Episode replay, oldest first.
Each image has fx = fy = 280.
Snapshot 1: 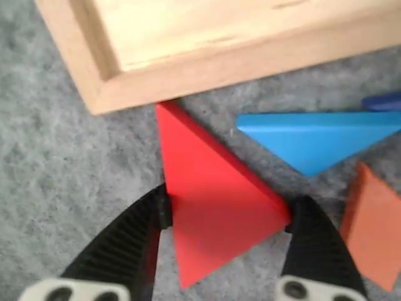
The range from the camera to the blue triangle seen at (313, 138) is nine centimetres.
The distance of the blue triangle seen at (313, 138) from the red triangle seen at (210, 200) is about four centimetres.
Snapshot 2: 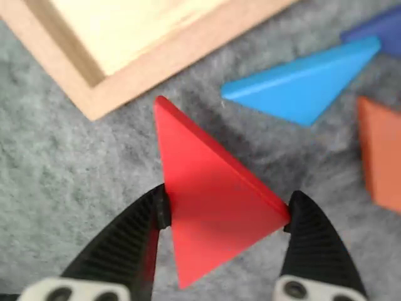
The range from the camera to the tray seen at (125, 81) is ten centimetres.
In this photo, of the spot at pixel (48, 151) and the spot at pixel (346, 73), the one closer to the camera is the spot at pixel (346, 73).
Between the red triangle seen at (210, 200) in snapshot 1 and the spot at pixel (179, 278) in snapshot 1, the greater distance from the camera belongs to the spot at pixel (179, 278) in snapshot 1.
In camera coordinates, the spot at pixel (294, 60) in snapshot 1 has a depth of eight centimetres.
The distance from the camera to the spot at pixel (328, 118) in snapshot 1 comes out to nine centimetres.
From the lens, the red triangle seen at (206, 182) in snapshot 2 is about eleven centimetres away.
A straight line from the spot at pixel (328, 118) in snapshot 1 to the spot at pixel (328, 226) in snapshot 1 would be four centimetres long.
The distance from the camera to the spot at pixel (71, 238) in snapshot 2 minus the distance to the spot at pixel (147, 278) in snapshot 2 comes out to seven centimetres.
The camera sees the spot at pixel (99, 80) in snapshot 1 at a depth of nine centimetres.
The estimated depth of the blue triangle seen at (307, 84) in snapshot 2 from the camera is nine centimetres.
